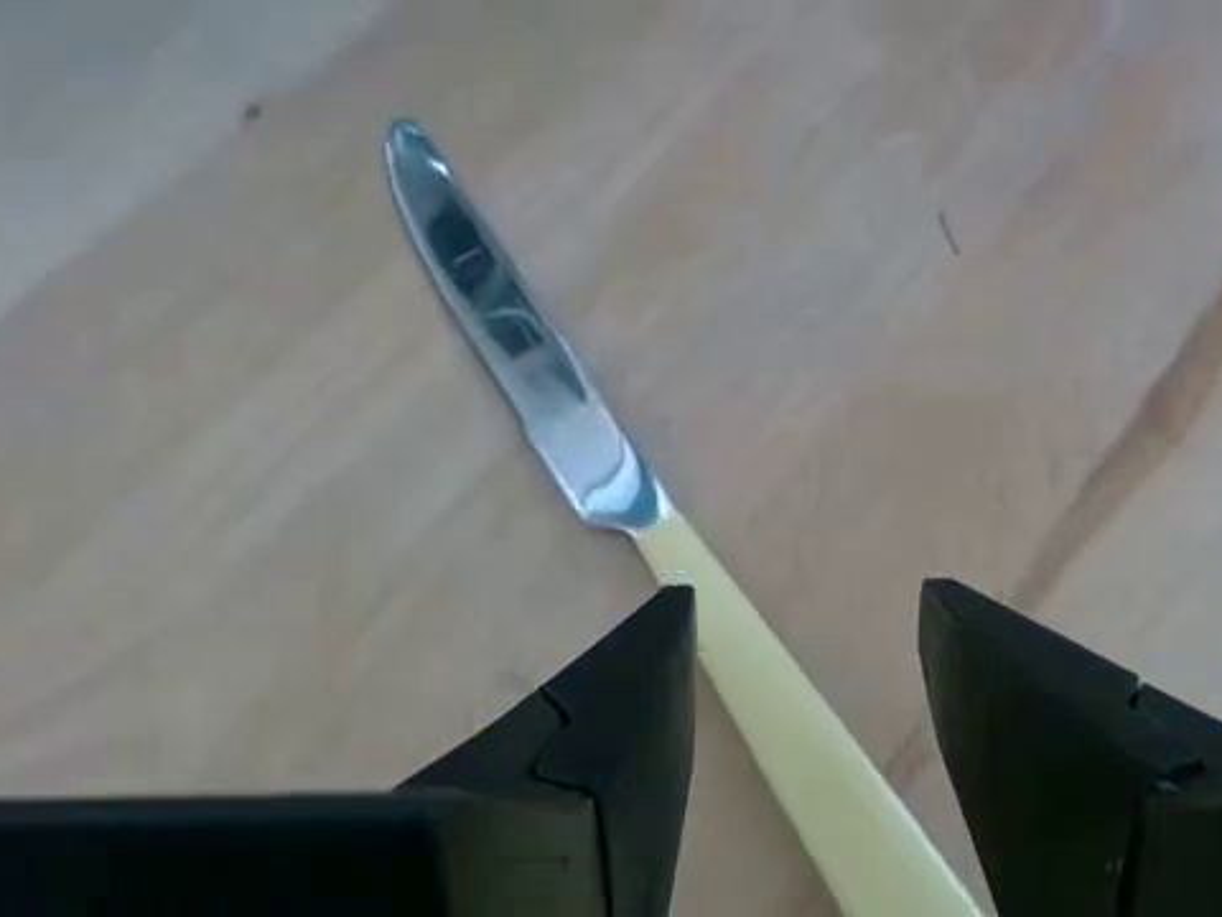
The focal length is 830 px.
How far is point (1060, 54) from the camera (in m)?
0.20
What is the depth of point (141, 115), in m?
0.18
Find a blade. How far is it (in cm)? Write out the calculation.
Location: (591, 457)
Endpoints: (480, 352), (540, 313)
Size in the image = sqrt((540 - 480)^2 + (352 - 313)^2) = 72 px
Real size: about 1.5 cm
Distance from the camera = focal length * real size / size in the image = 830 * 1.5 / 72 = 17.3 cm
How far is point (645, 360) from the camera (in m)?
0.17
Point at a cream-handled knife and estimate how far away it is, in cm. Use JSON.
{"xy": [884, 869], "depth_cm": 14.6}
